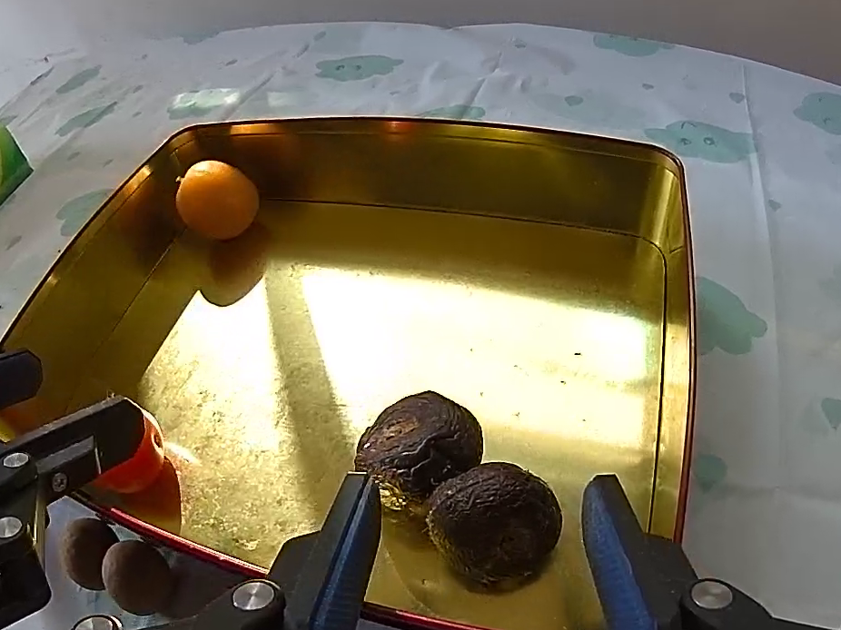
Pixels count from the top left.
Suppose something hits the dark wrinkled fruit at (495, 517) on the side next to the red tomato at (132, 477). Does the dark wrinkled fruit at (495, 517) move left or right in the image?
Right.
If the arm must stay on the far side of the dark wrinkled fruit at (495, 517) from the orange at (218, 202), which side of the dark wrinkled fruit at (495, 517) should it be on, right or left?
Right.
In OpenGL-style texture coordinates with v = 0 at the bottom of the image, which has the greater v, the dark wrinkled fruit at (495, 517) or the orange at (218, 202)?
The orange.
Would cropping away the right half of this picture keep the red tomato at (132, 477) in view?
Yes.
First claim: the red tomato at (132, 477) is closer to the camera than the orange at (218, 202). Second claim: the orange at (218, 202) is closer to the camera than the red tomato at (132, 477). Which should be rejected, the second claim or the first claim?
The second claim.
